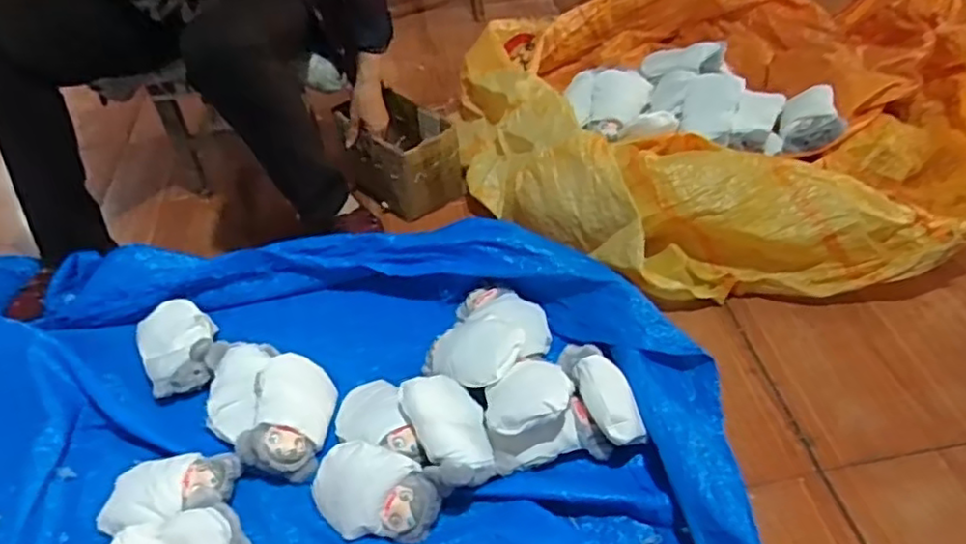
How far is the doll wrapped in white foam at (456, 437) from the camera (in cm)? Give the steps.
Edge pixels: (429, 375), (471, 486)
Physical size ≈ 16.9 cm
Size in pixels = √((471 - 429)² + (486 - 375)²) = 119 px
Focal length ≈ 660 px
Distance from the camera = focal length · physical size / size in pixels = 660 · 16.9 / 119 = 93.7 cm
